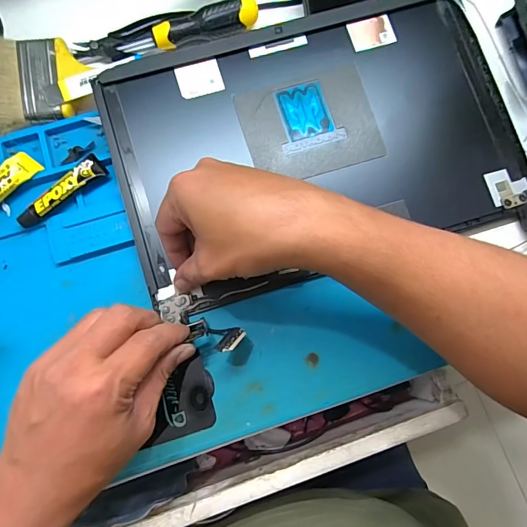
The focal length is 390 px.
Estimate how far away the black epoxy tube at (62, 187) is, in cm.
34.1
